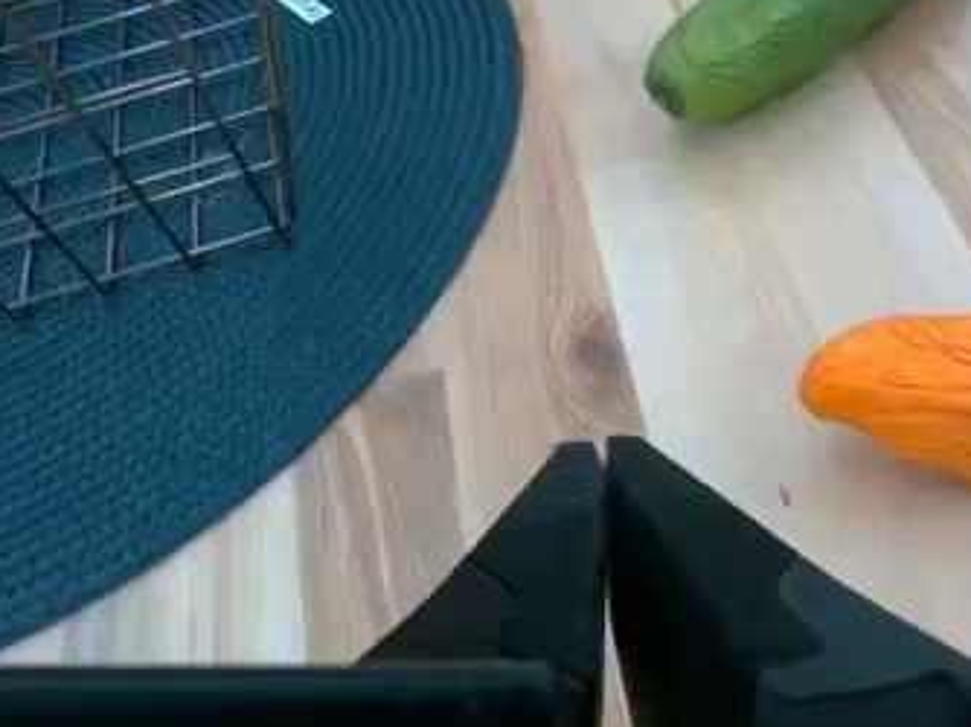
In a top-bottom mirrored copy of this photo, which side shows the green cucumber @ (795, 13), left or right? Right
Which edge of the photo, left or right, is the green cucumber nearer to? Right
